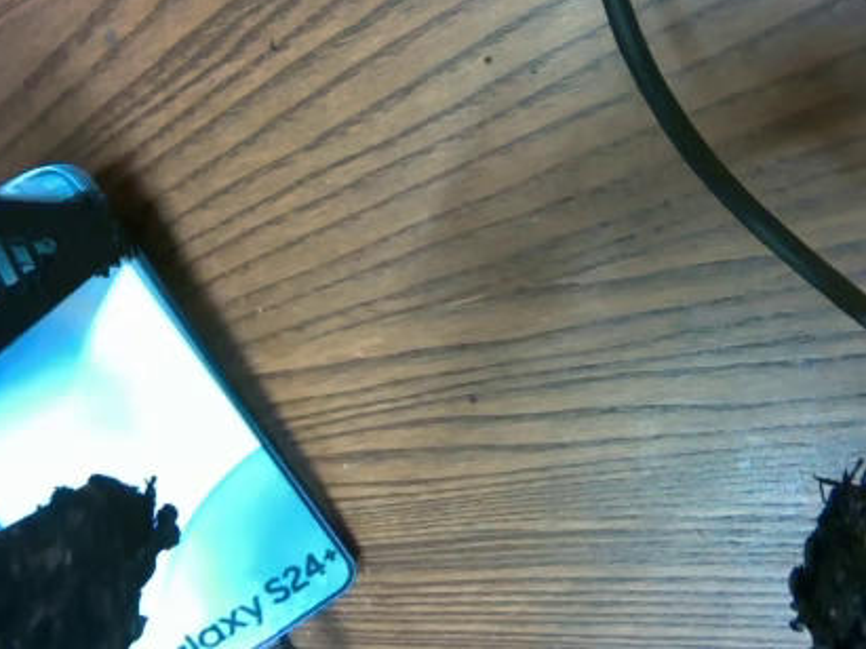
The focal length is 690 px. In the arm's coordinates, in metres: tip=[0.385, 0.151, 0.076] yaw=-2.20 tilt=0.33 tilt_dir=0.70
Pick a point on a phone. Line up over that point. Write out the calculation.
Phone: at (104, 397)
Where the gripper would land: (600, 294)
Gap right in the picture ≈ -0.145 m
Gap up in the picture ≈ -0.044 m
Picture right, in the arm's axes = (cos(yaw), sin(yaw)) = (cos(-2.20), sin(-2.20)) = (-0.589, -0.808)
Picture up, in the arm's axes = (-sin(yaw), cos(yaw)) = (0.808, -0.589)
Move = gap right × picture right + gap up × picture up = -0.145 × (-0.589, -0.808) + (-0.044) × (0.808, -0.589) = (0.050, 0.143) m
Target = tip + move = (0.385, 0.151) + (0.050, 0.143) = (0.435, 0.294) m
Distance to move = √(0.050² + 0.143²) = 0.151 m
Lined up before the move (within 0.02 m)? 0.151 ≥ 0.02, so no
